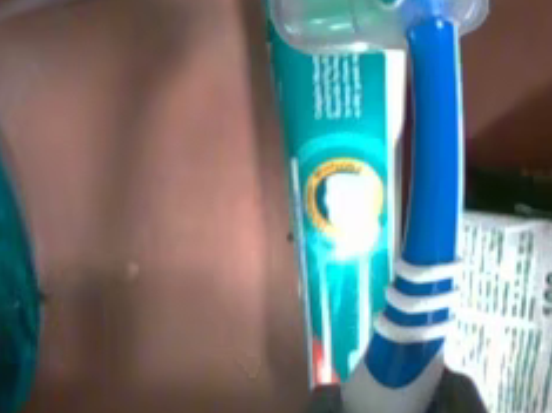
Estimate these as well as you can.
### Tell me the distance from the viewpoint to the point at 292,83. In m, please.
It's about 0.142m away.

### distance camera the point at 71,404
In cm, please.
20.6cm or so.

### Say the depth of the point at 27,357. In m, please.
0.193m.

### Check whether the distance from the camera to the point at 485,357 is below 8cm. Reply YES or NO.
NO.

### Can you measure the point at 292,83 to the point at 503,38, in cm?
It's about 4.3cm.

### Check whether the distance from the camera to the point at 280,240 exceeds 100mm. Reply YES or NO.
YES.

